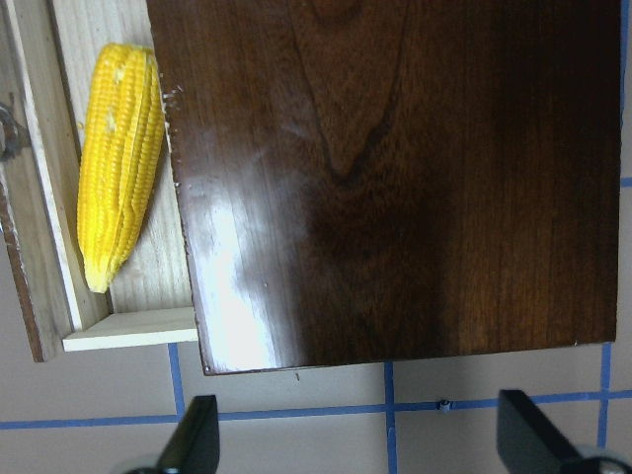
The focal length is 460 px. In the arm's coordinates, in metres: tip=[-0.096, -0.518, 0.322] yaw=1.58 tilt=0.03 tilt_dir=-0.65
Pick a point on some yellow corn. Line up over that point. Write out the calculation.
Yellow corn: at (123, 120)
Spot straight below the gripper: (344, 302)
Error right in the image: about -0.146 m
Error up in the image: about 0.118 m
Image right, in the arm's axes = (cos(yaw), sin(yaw)) = (cos(1.58), sin(1.58)) = (-0.009, 1.000)
Image up, in the arm's axes = (-sin(yaw), cos(yaw)) = (-1.000, -0.009)
Move = error right * image right + error up * image up = -0.146 * (-0.009, 1.000) + 0.118 * (-1.000, -0.009) = (-0.117, -0.147) m
New position = tip + move = (-0.096, -0.518) + (-0.117, -0.147) = (-0.213, -0.665) m
Length of the move = sqrt((-0.117)^2 + (-0.147)^2) = 0.188 m
Lined up before the move (within 0.02 m)? 0.188 >= 0.02, so no
